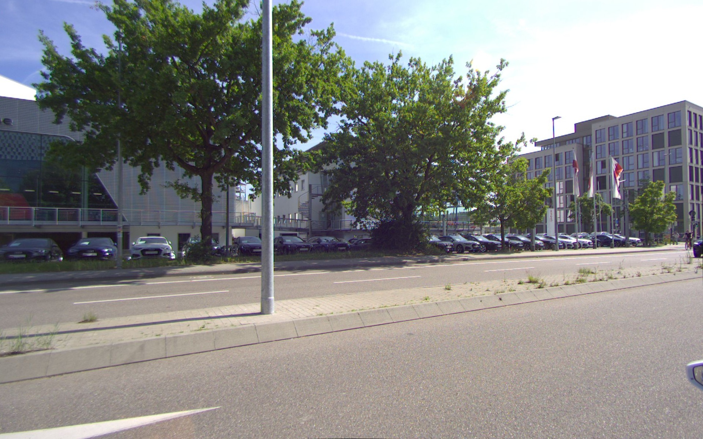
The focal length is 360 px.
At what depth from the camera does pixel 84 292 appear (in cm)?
835

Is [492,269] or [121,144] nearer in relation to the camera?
[492,269]

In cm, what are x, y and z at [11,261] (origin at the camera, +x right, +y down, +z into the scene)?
(-1361, 148, 1431)

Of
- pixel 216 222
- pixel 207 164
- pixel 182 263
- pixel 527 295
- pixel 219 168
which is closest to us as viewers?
pixel 527 295

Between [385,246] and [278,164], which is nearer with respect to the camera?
[278,164]

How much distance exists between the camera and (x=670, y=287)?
8434 mm

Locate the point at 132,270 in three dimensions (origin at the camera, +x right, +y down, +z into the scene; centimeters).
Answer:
(-774, 164, 1260)

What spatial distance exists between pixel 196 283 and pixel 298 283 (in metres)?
2.96

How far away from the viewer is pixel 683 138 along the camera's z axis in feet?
232

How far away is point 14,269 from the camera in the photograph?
12699mm

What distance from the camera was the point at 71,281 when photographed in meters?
10.7

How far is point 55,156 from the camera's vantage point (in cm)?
1541

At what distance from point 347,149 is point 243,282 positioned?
12715 millimetres

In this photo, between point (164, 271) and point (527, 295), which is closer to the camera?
point (527, 295)

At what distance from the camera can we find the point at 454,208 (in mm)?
50242

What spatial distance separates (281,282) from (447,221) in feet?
133

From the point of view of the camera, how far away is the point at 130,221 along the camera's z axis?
97.8ft

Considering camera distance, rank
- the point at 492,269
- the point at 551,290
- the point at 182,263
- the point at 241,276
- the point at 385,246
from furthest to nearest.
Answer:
the point at 385,246 → the point at 182,263 → the point at 492,269 → the point at 241,276 → the point at 551,290

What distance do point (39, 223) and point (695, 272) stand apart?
3918cm

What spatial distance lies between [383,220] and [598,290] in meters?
16.4

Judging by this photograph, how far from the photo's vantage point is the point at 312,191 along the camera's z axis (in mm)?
41601

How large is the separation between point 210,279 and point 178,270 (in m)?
3.09

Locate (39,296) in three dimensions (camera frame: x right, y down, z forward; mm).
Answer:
(-6987, 1580, 7998)
